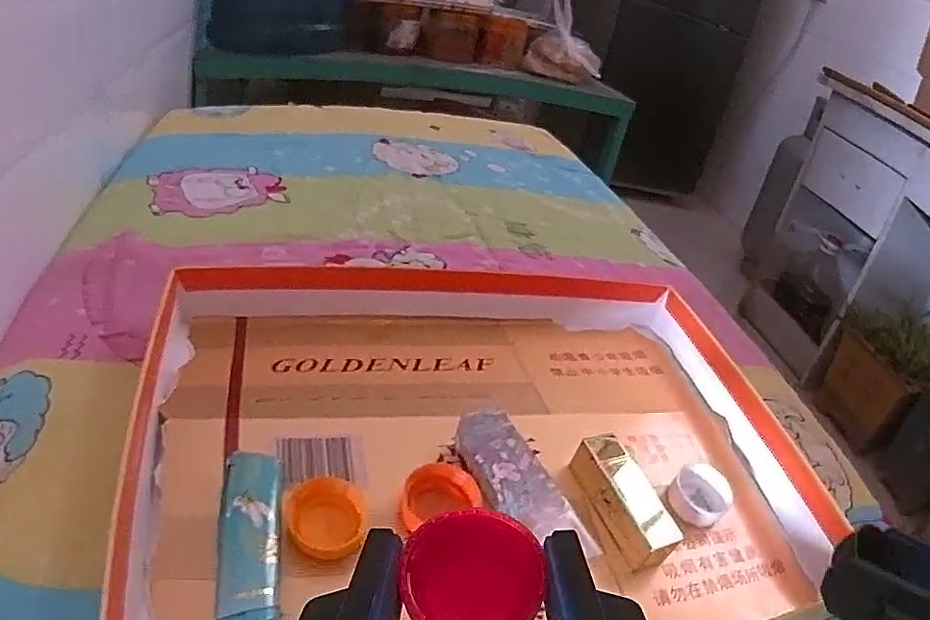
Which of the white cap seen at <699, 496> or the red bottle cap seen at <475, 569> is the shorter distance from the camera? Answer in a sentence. Looking at the white cap seen at <699, 496> and the red bottle cap seen at <475, 569>, the camera sits closer to the red bottle cap.
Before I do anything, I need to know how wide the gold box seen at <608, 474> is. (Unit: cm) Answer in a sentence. The gold box seen at <608, 474> has a width of 2.6 centimetres.
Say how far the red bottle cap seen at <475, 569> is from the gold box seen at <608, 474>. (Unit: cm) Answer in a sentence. Taking depth into account, the red bottle cap seen at <475, 569> and the gold box seen at <608, 474> are 13.7 centimetres apart.
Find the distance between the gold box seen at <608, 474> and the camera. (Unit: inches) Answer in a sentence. The range from the camera to the gold box seen at <608, 474> is 9.7 inches.
